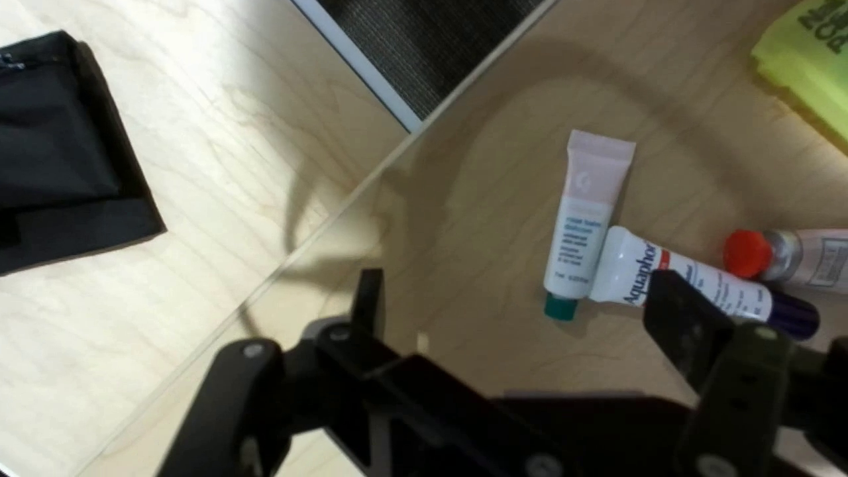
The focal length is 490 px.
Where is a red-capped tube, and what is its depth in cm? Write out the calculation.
Pixel: (788, 255)
Edge pixels: (785, 230), (785, 285)
Span in pixels = 285 − 230 = 55 px
Actual span ≈ 2.0 cm
Depth = focal length × actual span / span in pixels = 490 × 2.0 / 55 = 17.8 cm
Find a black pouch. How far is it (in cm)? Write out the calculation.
Pixel: (59, 146)
Edge pixels: (33, 38), (84, 255)
Span in pixels = √((84 − 33)² + (255 − 38)²) = 223 px
Actual span ≈ 10.7 cm
Depth = focal length × actual span / span in pixels = 490 × 10.7 / 223 = 23.5 cm
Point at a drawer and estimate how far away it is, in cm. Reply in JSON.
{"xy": [226, 152], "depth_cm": 25.3}
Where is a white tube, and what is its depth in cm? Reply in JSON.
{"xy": [586, 218], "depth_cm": 17.8}
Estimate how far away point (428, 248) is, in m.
0.19
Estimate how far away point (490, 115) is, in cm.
17.3
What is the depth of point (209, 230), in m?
0.26
